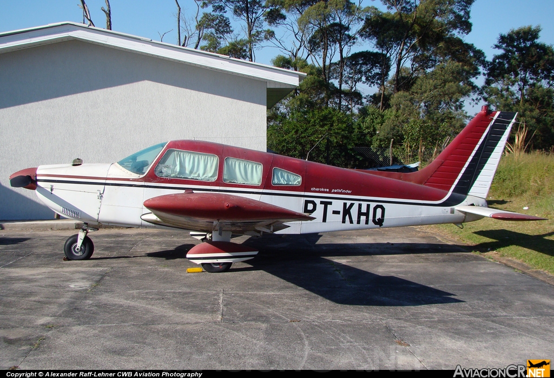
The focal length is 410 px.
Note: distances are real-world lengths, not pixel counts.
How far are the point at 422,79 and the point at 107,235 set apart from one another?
30.8m

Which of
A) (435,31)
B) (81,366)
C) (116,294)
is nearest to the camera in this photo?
(81,366)

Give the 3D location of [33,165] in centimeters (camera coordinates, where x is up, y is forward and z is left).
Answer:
(60, 1070, 636)

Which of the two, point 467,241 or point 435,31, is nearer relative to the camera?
point 467,241

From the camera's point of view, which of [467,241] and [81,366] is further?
[467,241]

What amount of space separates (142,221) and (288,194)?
2485 mm

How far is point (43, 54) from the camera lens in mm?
10719

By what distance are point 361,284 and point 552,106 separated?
32330 mm

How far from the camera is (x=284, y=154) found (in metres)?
17.3

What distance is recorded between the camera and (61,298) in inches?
208

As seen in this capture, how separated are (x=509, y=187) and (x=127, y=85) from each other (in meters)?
11.9

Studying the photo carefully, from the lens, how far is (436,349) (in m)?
4.17

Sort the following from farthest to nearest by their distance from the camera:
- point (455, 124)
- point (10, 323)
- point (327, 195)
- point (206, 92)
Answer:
point (455, 124)
point (206, 92)
point (327, 195)
point (10, 323)

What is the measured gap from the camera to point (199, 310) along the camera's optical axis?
504 centimetres

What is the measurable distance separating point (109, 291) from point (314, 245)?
474cm

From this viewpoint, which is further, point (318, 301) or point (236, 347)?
point (318, 301)

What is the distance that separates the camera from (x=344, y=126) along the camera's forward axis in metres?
18.9

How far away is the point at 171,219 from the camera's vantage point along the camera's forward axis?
600 centimetres

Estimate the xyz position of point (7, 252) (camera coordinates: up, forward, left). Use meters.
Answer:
(-1.17, 7.62, 5.01)

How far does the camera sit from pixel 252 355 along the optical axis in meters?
3.91

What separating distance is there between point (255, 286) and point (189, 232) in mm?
2299

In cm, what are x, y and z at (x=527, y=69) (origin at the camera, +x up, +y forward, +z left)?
(1012, 3459, -2114)

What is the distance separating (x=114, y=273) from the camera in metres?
6.43
